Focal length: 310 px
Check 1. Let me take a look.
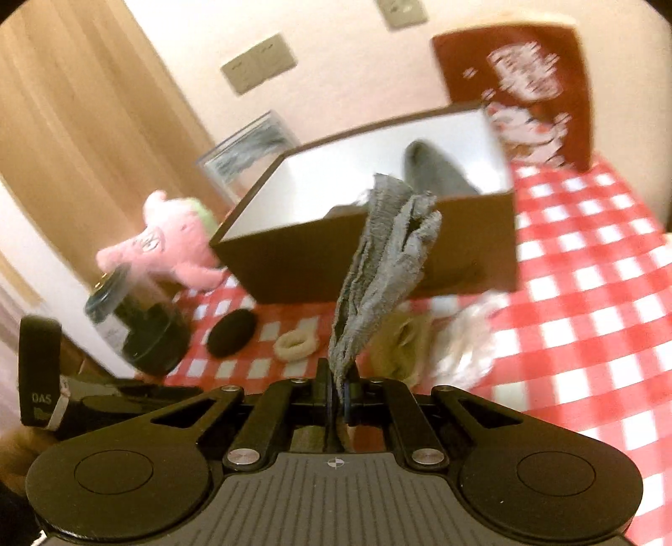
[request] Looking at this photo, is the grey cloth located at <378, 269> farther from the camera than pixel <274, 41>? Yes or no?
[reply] No
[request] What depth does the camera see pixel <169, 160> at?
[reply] Approximately 0.582 meters.
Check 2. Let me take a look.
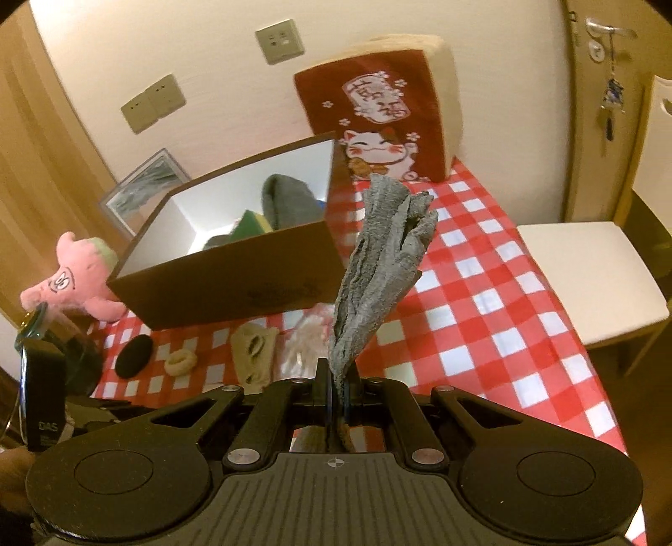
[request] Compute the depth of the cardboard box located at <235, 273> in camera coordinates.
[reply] The camera is 0.334 meters from the cardboard box located at <235, 273>.
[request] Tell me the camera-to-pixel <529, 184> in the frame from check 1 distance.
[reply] About 0.362 meters from the camera.
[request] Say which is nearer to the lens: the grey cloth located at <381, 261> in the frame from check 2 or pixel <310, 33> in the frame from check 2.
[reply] I'd say the grey cloth located at <381, 261> in the frame from check 2.
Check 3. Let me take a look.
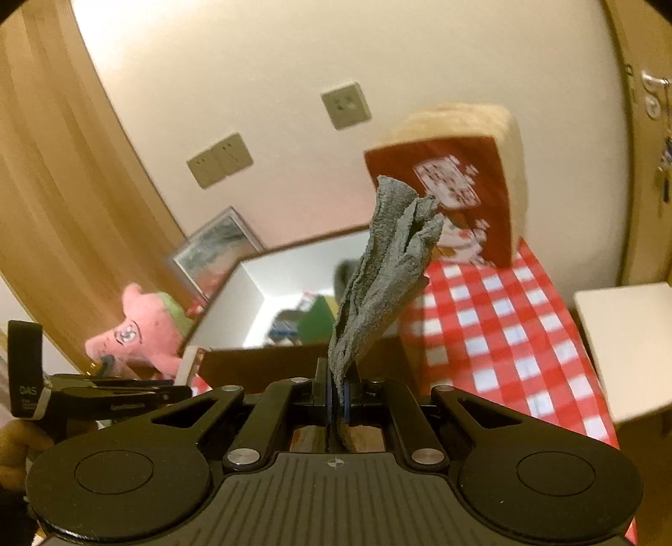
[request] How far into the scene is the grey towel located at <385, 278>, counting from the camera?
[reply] About 0.101 meters from the camera.
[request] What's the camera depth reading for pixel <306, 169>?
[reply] Roughly 0.685 meters.
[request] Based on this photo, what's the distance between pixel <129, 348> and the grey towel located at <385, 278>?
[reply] My estimate is 0.592 meters.
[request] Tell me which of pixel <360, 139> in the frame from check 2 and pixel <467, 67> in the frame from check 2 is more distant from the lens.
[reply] That's pixel <467, 67> in the frame from check 2.
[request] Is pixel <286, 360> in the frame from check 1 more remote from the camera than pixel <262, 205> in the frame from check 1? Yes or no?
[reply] No
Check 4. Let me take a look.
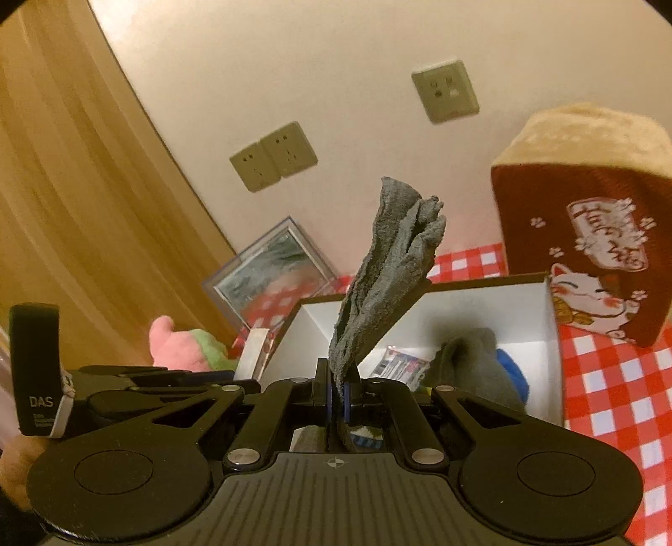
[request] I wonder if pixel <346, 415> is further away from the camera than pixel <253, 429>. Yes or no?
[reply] Yes
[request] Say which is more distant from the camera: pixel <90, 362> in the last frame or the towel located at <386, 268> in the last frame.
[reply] Pixel <90, 362> in the last frame sits farther back.
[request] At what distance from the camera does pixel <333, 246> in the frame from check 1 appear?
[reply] The camera is 0.299 meters from pixel <333, 246> in the frame from check 1.
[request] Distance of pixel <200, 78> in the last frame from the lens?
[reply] The depth is 0.461 meters.
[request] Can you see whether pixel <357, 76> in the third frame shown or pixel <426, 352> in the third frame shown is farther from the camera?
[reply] My answer is pixel <357, 76> in the third frame shown.
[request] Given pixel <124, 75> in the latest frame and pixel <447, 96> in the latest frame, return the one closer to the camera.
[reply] Closer: pixel <447, 96> in the latest frame
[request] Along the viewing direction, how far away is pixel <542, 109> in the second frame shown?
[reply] Its depth is about 0.590 meters.
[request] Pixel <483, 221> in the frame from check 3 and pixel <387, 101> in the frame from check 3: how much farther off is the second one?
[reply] 0.144 meters.
